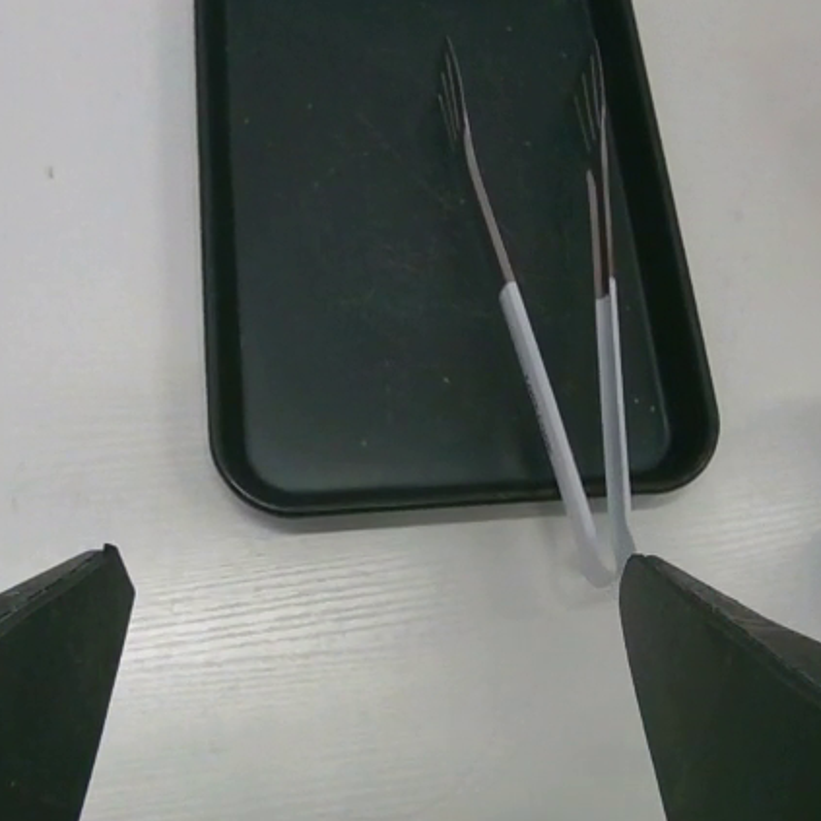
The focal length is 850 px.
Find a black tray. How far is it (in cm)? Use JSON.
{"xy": [371, 416], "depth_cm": 40.4}
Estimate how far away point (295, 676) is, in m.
0.368
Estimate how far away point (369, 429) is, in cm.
40.2
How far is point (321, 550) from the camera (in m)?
0.384
